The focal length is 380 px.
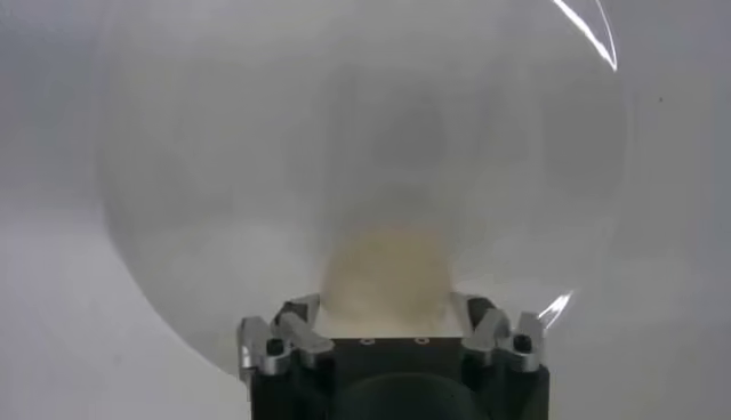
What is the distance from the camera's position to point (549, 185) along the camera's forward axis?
0.254 meters

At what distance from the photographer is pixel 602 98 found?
248 mm

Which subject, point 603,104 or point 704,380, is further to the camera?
point 704,380

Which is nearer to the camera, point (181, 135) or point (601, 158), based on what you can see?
point (181, 135)

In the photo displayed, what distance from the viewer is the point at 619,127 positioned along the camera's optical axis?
10.00 inches

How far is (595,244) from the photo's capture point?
0.875ft

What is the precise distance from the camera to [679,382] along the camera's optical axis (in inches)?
11.63

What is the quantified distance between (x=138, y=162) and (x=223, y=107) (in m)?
0.057

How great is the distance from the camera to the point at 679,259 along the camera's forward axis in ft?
0.919

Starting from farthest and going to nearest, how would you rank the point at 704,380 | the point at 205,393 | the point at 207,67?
the point at 704,380
the point at 205,393
the point at 207,67

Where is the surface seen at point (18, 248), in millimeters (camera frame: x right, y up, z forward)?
(-204, -18, 218)

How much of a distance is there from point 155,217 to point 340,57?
0.473 feet

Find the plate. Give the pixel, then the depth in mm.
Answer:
(230, 171), 221 mm

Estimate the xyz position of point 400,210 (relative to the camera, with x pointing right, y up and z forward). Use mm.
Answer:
(21, 4, 248)

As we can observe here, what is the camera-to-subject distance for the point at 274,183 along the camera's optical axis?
0.747 ft

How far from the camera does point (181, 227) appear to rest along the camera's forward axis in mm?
223

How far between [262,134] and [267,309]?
0.377 feet

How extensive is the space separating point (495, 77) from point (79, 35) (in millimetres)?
245

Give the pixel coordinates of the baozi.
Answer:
(386, 274)
